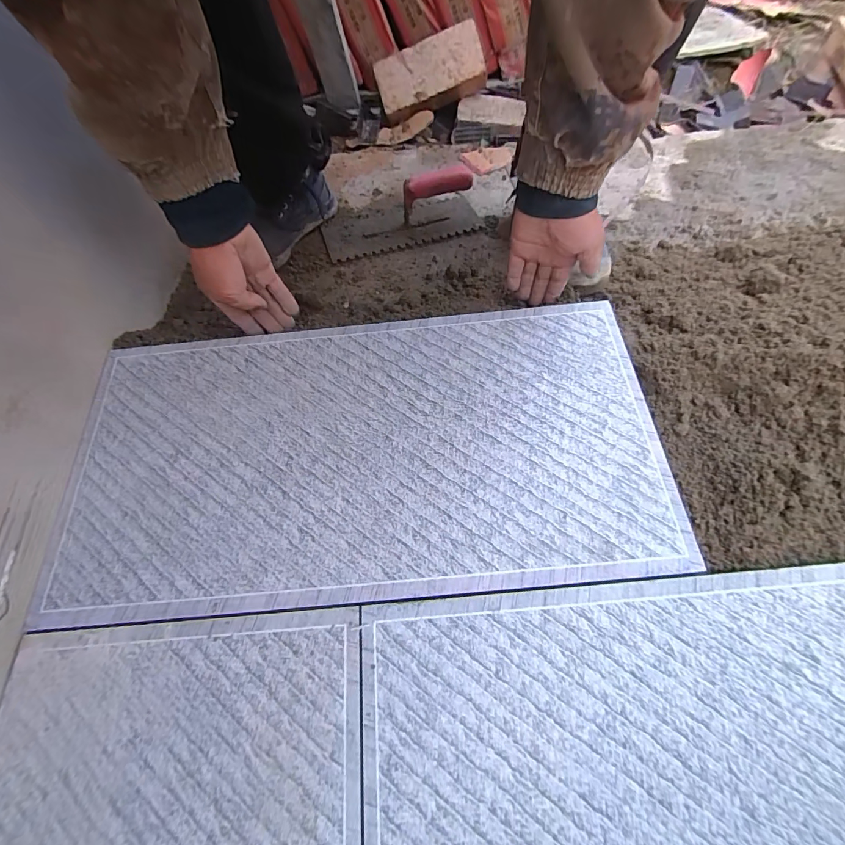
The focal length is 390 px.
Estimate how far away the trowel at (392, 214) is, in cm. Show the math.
Edge pixels: (321, 230), (470, 188)
True span ≈ 26.6 cm
Span in pixels = √((470 − 321)² + (230 − 188)²) = 155 px
Distance from the camera = focal length × true span / span in pixels = 390 × 26.6 / 155 = 66.9 cm
